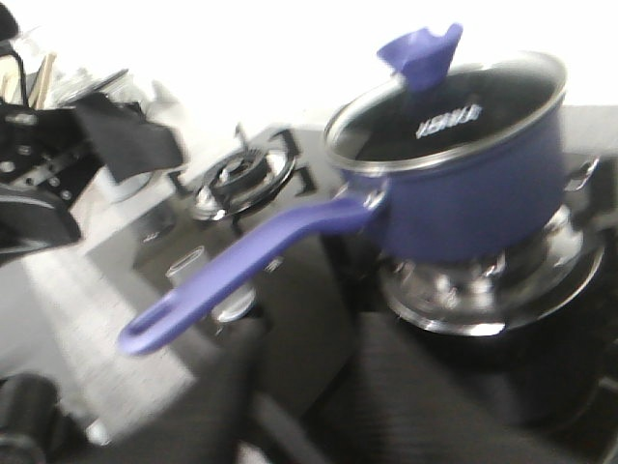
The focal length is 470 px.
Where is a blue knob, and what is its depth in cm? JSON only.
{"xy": [422, 53], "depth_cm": 27.3}
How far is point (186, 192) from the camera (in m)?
0.780
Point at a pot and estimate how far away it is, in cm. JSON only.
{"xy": [473, 185], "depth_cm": 26.6}
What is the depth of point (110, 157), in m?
0.288
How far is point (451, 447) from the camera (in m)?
0.074
